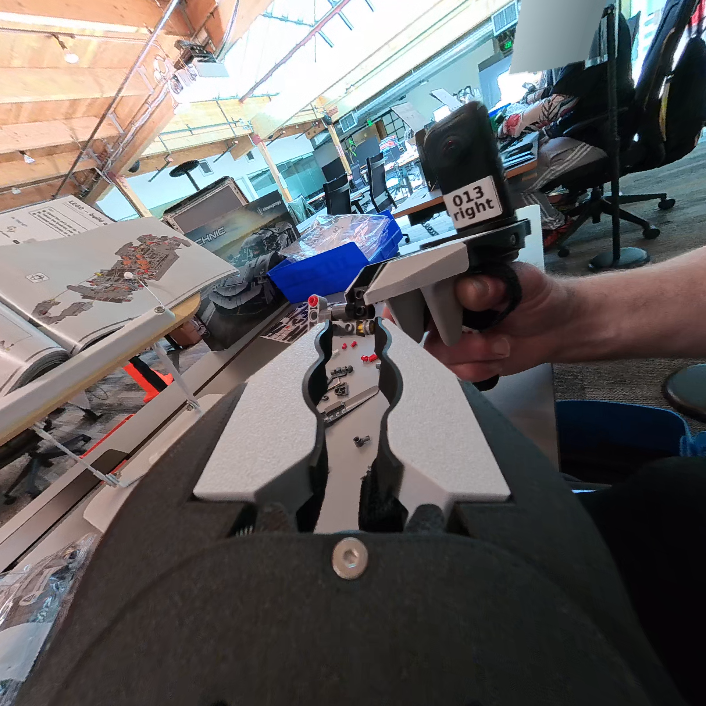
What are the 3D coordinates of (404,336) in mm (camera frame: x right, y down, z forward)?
(20, -6, 116)

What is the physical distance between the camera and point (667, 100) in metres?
1.38

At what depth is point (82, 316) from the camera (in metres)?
0.35

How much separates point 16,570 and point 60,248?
1.354ft

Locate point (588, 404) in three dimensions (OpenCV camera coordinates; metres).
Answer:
(0.600, 0.130, 0.753)

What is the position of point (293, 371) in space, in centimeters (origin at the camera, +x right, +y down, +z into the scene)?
(-1.9, 0.6, 9.8)

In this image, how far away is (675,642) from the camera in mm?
237

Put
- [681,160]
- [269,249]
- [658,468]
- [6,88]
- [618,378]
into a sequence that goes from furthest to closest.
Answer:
[6,88] > [681,160] > [618,378] > [269,249] > [658,468]

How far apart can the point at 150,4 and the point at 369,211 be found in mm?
3343

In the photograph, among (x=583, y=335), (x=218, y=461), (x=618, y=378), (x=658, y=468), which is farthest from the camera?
(x=618, y=378)

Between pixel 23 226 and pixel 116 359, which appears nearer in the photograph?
pixel 116 359

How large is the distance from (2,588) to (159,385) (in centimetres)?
190.1

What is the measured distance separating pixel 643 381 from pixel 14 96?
19.990 ft

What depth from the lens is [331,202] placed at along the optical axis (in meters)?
2.42

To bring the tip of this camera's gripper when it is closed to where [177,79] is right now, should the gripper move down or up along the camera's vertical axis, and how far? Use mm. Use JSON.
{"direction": "up", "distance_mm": 3353}

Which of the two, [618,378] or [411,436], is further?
[618,378]

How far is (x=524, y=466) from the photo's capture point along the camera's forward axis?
68mm

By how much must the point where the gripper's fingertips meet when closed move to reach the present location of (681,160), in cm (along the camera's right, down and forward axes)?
(242.3, -140.4, 203.3)

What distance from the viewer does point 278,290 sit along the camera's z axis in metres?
0.83

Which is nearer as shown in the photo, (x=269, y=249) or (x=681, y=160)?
(x=269, y=249)

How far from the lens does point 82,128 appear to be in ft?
15.36

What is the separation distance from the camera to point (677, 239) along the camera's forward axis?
150.0 cm

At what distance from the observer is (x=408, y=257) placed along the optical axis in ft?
0.50

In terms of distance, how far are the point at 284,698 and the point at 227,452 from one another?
4.5 centimetres

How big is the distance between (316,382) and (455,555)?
0.07m

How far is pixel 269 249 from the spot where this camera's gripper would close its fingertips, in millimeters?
737

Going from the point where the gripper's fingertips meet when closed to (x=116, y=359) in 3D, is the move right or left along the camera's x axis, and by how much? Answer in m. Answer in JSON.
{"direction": "left", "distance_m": 0.279}
